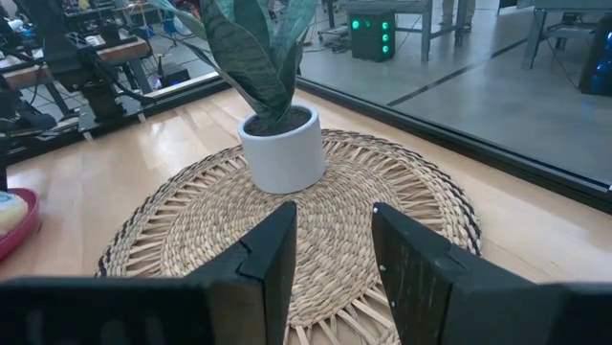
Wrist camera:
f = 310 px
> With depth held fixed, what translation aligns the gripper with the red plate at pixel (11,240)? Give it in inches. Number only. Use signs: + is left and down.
(14.0, 5.7)
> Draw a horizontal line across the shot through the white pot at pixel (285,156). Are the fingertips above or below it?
Below.
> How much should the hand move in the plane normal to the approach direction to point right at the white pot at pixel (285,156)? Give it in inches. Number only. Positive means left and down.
(1.3, 2.0)
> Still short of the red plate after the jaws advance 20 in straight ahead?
No.
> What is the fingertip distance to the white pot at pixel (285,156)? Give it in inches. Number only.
9.3
